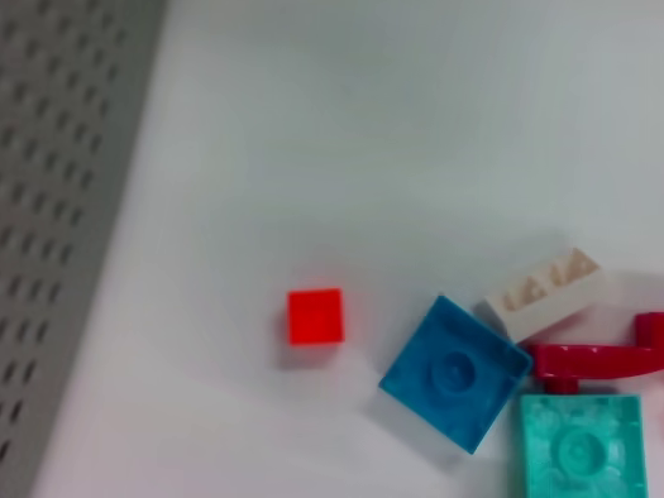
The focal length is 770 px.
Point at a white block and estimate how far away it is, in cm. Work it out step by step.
Position in the image: (563, 286)
Endpoints: (500, 318), (599, 268)
Apparent span = √((599 - 500)² + (318 - 268)²) = 111 px
Physical span ≈ 3.0 cm
Depth = focal length · physical span / apparent span = 770 · 3.0 / 111 = 20.8 cm
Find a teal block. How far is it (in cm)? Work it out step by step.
Position in the image: (582, 437)
Endpoints: (525, 446), (643, 446)
Apparent span = 643 - 525 = 118 px
Physical span ≈ 3.1 cm
Depth = focal length · physical span / apparent span = 770 · 3.1 / 118 = 20.2 cm
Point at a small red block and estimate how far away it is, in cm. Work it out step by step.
Position in the image: (315, 309)
Endpoints: (287, 318), (341, 315)
Apparent span = √((341 - 287)² + (318 - 315)²) = 54 px
Physical span ≈ 1.6 cm
Depth = focal length · physical span / apparent span = 770 · 1.6 / 54 = 22.8 cm
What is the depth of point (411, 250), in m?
0.233
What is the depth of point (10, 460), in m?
0.197
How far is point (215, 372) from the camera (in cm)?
23.1
